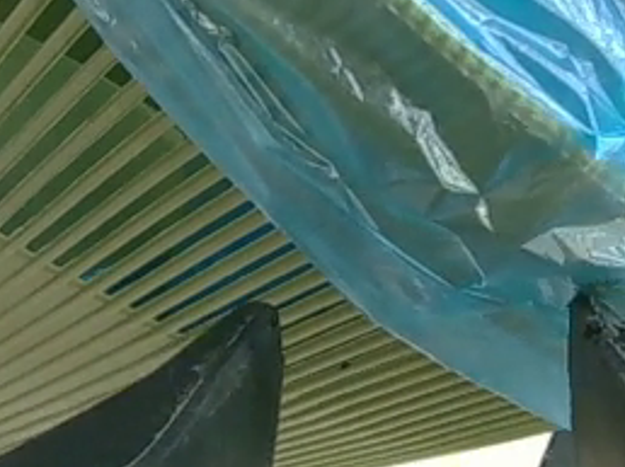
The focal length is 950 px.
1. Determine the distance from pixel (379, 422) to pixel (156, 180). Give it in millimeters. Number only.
78
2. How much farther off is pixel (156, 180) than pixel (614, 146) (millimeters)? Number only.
40
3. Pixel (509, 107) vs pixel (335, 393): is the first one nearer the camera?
Yes.
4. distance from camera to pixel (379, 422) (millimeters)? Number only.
199
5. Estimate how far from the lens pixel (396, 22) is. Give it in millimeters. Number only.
101
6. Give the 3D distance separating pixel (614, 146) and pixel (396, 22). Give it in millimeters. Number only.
32
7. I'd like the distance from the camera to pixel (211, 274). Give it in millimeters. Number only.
167
